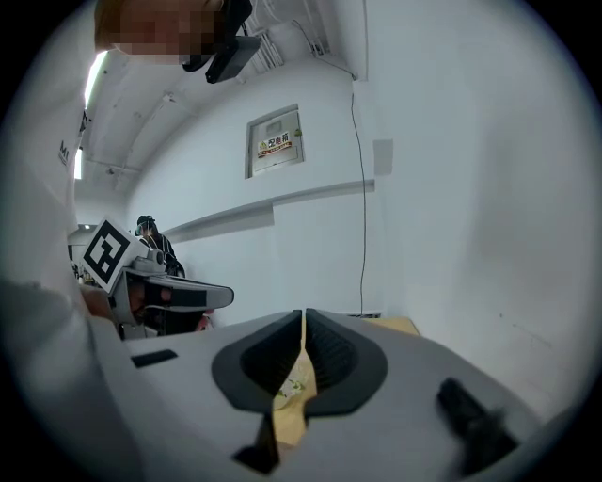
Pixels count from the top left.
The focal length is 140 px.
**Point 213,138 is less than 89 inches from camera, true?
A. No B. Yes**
B

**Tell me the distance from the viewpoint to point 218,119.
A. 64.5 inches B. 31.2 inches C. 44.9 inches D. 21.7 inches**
C

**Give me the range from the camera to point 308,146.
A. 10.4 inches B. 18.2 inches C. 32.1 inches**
C

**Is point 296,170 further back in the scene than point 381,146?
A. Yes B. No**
A

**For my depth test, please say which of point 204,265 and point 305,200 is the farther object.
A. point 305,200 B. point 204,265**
B

